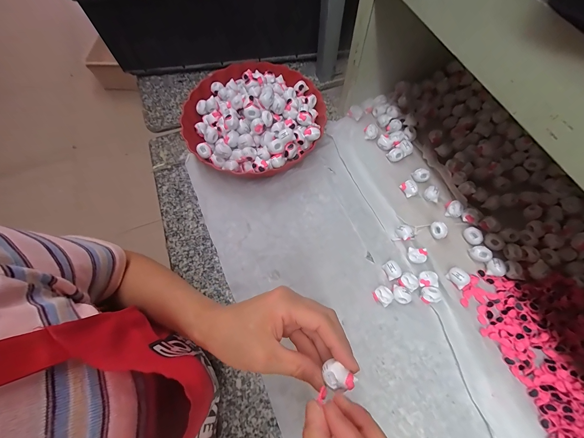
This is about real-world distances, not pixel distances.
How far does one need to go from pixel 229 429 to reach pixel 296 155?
387mm

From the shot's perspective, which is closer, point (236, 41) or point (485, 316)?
point (485, 316)

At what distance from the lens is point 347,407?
7.25 inches

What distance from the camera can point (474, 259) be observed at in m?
0.373

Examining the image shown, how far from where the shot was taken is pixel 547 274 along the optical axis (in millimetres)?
344

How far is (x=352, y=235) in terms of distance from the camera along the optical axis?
0.414 m

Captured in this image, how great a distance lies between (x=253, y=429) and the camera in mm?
312

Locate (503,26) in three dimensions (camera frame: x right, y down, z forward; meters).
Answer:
(0.160, -0.146, 0.196)

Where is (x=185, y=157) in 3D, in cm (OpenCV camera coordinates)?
(-19.9, -11.5, 48.3)

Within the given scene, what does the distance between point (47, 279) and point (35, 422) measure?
99 millimetres

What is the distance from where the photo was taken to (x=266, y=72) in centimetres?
48.7

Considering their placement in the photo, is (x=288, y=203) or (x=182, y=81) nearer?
(x=288, y=203)

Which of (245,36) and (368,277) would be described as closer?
(368,277)

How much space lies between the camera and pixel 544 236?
0.374 m

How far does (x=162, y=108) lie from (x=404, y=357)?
60.9cm

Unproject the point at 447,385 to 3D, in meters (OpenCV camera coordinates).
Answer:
(0.195, 0.209, 0.326)

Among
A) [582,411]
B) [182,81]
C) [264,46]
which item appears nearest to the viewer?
[582,411]

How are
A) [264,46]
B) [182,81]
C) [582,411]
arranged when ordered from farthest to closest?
1. [264,46]
2. [182,81]
3. [582,411]

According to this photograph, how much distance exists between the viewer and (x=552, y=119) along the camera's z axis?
18.2 centimetres

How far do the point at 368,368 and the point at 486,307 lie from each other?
6.92 inches

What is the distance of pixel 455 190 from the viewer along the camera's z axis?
41.7 centimetres

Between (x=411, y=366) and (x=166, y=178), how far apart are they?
18.91 inches

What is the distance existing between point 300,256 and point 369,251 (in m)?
0.106
